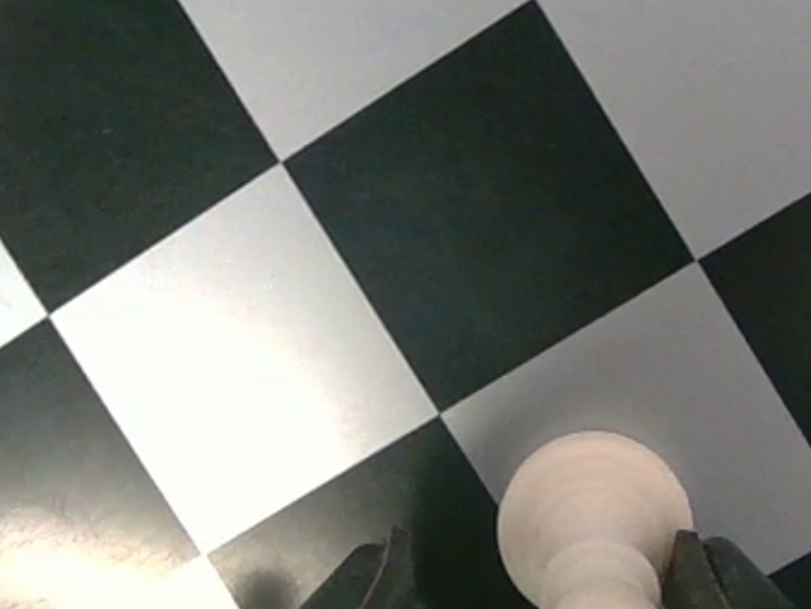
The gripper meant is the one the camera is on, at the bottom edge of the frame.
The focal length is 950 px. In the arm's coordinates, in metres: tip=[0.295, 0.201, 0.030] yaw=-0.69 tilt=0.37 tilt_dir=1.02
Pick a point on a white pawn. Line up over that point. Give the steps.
White pawn: at (590, 513)
Spot straight below the gripper: (542, 590)
Error right in the image ~ 0.004 m
Error up in the image ~ 0.009 m
Image right, in the arm's axes = (cos(yaw), sin(yaw)) = (cos(-0.69), sin(-0.69)) = (0.771, -0.637)
Image up, in the arm's axes = (-sin(yaw), cos(yaw)) = (0.637, 0.771)
Move = error right * image right + error up * image up = 0.004 * (0.771, -0.637) + 0.009 * (0.637, 0.771) = (0.009, 0.004) m
Goal = tip + move = (0.295, 0.201) + (0.009, 0.004) = (0.304, 0.205) m
Length of the move = sqrt(0.009**2 + 0.004**2) = 0.010 m
Already lined up (within 0.02 m)? 0.010 < 0.02, so yes
